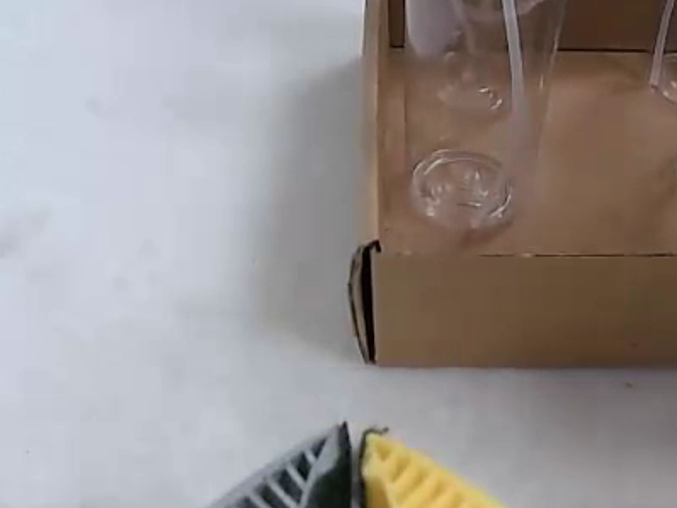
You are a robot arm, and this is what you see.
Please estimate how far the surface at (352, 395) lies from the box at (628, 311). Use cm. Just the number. 8.3
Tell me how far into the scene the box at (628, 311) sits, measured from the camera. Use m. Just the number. 0.209
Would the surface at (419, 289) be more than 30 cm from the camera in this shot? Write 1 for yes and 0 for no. 0
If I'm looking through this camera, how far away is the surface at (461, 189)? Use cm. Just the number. 26.8
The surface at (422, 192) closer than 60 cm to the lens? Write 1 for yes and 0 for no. 1
